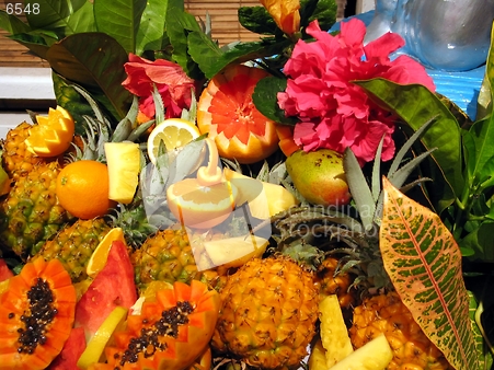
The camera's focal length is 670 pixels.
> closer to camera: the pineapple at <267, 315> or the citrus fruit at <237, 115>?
the pineapple
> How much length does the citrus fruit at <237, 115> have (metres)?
0.117 meters
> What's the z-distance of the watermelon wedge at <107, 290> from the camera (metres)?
0.719 meters
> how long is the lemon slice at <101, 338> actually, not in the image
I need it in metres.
0.075 meters
